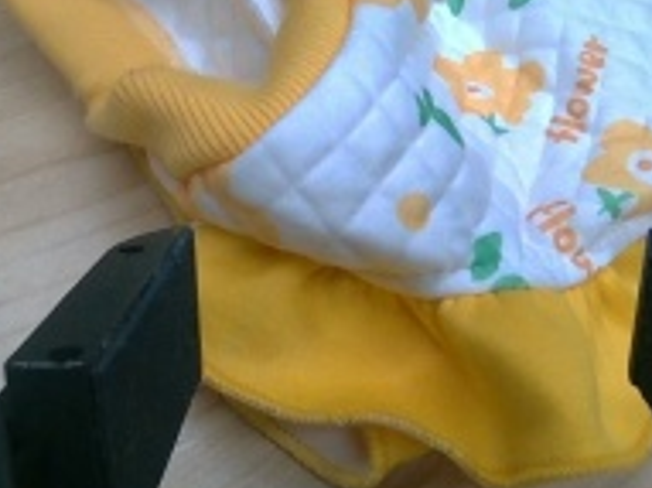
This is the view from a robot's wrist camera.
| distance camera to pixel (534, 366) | 122 millimetres |
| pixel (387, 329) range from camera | 143 millimetres |
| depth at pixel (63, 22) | 167 millimetres |
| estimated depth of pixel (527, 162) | 165 millimetres |
